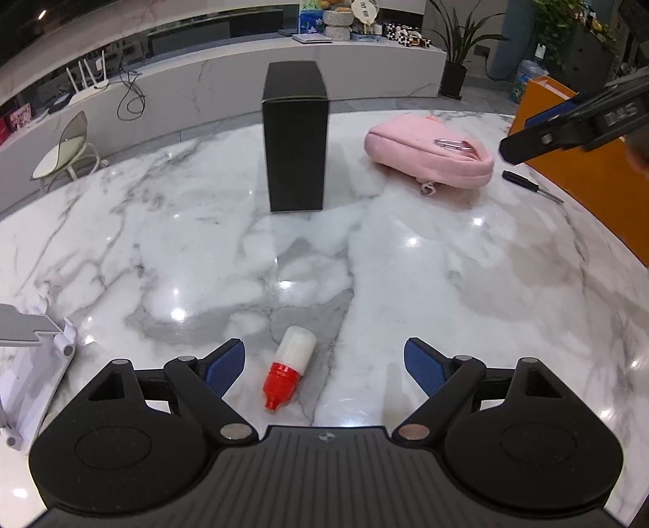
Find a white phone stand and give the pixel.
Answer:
(29, 358)

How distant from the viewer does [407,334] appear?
0.186 m

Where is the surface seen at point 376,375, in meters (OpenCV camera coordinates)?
(0.030, 0.060, 0.170)

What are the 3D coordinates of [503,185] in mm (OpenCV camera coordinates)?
(204, -100, 296)

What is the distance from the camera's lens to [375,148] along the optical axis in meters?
0.267

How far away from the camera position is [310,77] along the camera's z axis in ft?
0.629

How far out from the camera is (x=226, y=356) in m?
0.117

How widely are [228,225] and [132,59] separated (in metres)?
1.394

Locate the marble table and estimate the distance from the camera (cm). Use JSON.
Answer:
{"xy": [162, 252], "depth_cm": 21.5}

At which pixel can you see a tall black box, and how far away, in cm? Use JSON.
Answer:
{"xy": [295, 138], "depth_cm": 18.8}

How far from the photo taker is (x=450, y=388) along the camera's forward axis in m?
0.078

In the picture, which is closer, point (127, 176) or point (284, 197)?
point (284, 197)

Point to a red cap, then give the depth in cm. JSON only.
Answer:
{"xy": [290, 372], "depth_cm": 15.4}

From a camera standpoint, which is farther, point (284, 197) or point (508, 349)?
point (284, 197)

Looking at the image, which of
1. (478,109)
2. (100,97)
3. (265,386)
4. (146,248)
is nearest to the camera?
(265,386)

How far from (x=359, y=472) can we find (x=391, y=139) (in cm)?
26.6

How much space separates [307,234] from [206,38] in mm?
1813

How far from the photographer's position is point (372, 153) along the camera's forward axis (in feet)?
0.898

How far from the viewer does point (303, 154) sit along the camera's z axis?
20.0cm

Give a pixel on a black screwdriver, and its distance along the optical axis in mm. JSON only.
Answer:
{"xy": [531, 186], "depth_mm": 293}

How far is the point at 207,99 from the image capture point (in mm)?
1065

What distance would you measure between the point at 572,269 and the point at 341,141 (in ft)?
0.935
